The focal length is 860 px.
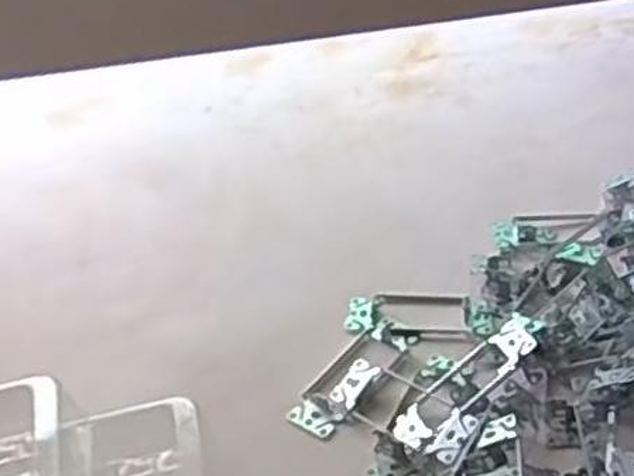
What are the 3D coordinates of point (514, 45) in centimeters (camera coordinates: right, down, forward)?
(20.9, -20.2, 89.1)

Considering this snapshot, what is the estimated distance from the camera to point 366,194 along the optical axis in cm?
74.2

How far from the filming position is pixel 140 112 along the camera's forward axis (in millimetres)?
865

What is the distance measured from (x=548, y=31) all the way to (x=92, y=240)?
1.644 feet

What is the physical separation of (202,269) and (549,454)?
1.016ft

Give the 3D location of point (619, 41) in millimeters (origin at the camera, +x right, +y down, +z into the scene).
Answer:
(317, -208, 868)

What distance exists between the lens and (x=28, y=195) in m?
0.788

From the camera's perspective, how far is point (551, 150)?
750mm

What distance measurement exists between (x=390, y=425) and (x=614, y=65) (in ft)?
1.565

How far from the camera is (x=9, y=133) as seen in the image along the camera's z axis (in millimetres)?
868

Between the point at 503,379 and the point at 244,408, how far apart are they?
6.71 inches

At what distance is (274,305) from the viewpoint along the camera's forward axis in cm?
65.6

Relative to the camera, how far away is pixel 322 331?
0.627 meters

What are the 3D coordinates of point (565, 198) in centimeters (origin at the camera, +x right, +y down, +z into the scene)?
(20.8, -3.4, 69.6)

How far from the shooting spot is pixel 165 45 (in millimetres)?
1798

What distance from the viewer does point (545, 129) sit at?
2.545 feet
